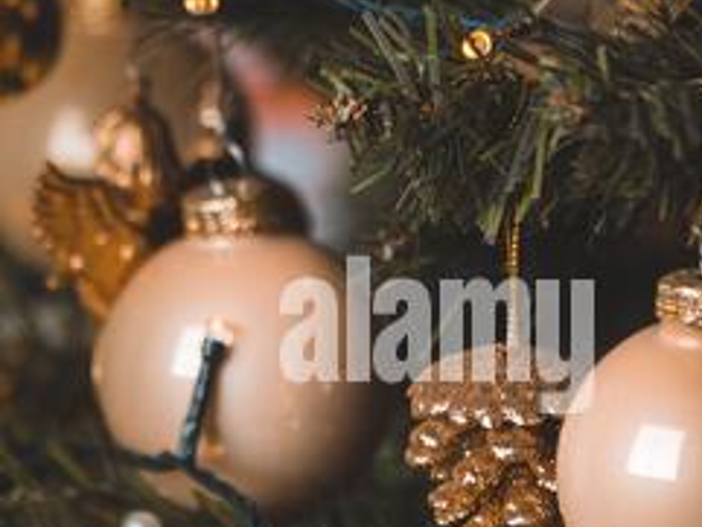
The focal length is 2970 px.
Q1. what is distance of the gold glitter pinecone ornament seen at (493, 467) to the camera
Measure in meters.
A1. 0.586 metres.

Q2. Width across the round christmas ornament seen at (263, 365), please. Measure in meters.
A2. 0.056 metres.

Q3. How long is the gold textured ornament cap seen at (243, 208), measured along its longest visible side (meters)?
A3. 0.026 metres.

Q4. How far off is the round christmas ornament seen at (263, 365) from whoever took this picture (meters)?
A4. 0.628 metres.

